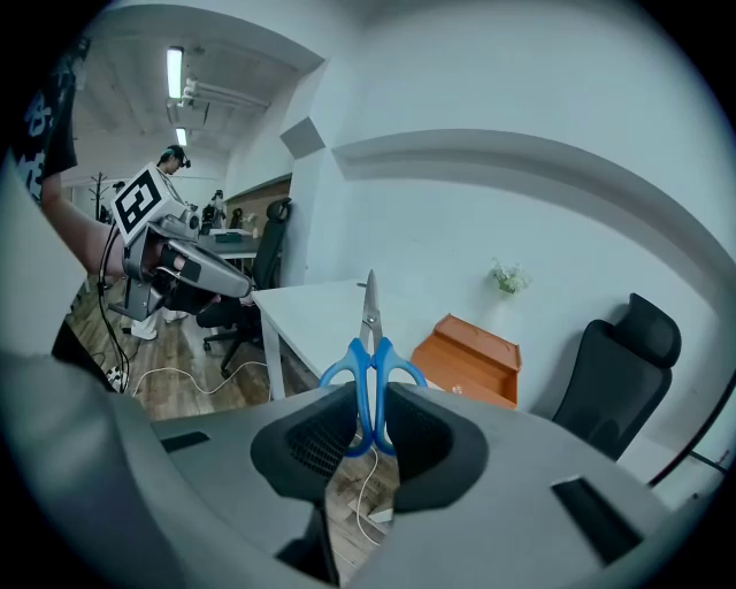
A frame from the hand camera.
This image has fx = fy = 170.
lens-to-small plant @ (x=506, y=277) distance (mm): 460
lens-to-surface at (x=462, y=234) distance (mm): 616
lens-to-surface at (x=250, y=362) distance (mm): 1012
lens-to-surface at (x=449, y=307) distance (mm): 703
